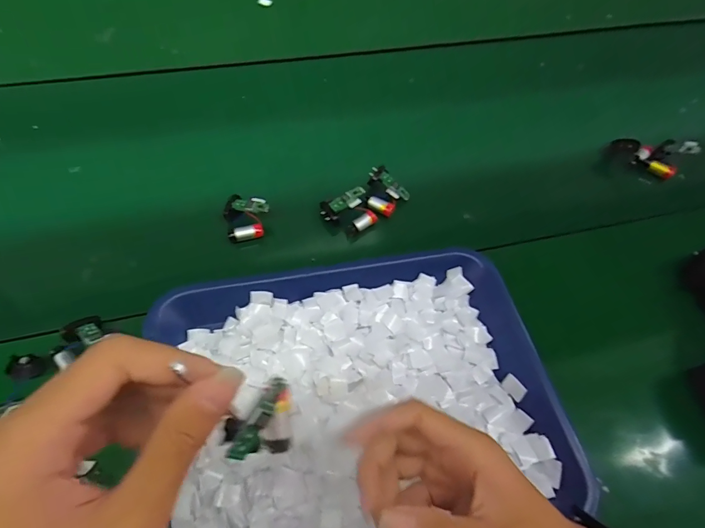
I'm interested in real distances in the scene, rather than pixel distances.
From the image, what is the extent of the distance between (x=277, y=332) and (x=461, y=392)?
175mm

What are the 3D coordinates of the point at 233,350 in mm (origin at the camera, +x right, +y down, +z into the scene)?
(-109, 79, 358)

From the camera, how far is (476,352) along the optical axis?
377mm

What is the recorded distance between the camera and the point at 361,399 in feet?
1.12

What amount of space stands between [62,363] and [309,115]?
42.7 cm

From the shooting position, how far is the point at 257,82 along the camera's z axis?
0.57 m

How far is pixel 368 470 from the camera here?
224 mm

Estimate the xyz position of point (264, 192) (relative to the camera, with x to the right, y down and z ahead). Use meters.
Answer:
(-0.136, -0.110, 0.606)

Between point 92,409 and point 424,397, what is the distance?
270 millimetres

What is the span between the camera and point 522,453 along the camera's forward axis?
0.33m

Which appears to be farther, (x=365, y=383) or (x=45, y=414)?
(x=365, y=383)

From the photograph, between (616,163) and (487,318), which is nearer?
(487,318)

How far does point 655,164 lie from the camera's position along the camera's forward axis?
1.760 ft

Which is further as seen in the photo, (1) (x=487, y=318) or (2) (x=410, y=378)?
(1) (x=487, y=318)

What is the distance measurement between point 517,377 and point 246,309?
10.16 inches

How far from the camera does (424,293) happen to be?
404 mm

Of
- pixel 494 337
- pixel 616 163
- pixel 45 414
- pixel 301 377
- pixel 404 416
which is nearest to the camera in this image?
pixel 45 414

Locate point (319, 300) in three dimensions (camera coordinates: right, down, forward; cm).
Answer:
(-3.4, 3.7, 39.4)

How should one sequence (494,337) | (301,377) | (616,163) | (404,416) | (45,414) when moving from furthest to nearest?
(616,163), (494,337), (301,377), (404,416), (45,414)

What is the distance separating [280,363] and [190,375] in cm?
20.4

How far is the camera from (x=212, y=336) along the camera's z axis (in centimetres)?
37.0

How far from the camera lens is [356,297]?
39.8cm

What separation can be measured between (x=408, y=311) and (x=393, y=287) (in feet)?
0.10
